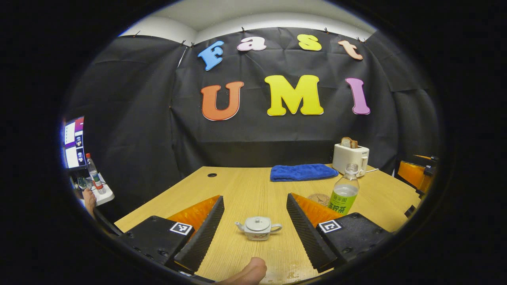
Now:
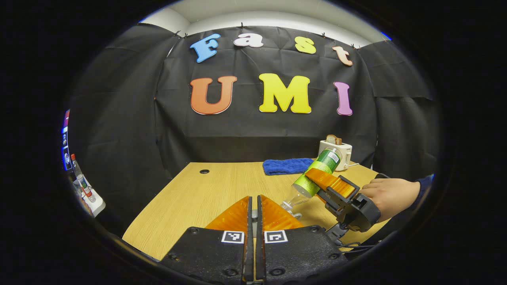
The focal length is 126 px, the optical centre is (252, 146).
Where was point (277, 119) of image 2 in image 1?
[287, 122]
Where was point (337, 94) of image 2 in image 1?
[351, 91]
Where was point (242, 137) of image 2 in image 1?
[251, 142]
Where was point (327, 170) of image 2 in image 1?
moved
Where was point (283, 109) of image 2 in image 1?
[293, 111]
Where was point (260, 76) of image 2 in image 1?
[266, 79]
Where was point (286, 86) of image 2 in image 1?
[294, 87]
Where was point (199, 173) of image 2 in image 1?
[207, 176]
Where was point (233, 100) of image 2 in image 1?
[241, 105]
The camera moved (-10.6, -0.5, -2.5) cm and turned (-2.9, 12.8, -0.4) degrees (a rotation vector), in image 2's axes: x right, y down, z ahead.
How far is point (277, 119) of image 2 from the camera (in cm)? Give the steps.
Same point in image 1: (287, 122)
Lens distortion: small
Corrected for the turn = (287, 122) rotated by (2.9, -12.8, 0.4) degrees = (258, 116)
Parallax in x = 258 - 277 = -19 px
Pixels from centre = 258 - 252 = 6 px
Depth = (focal length * move right - pixels from centre * move ahead) / parallax = (126 * (-10.6) - 6 * (-2.5)) / (-19) = (-1335.6 - (-15)) / (-19) = -1320.6 / (-19) = 69.5 cm
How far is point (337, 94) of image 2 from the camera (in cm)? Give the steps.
Same point in image 1: (351, 91)
Lens distortion: too large to triangulate
Estimated depth ~ 67.1 cm
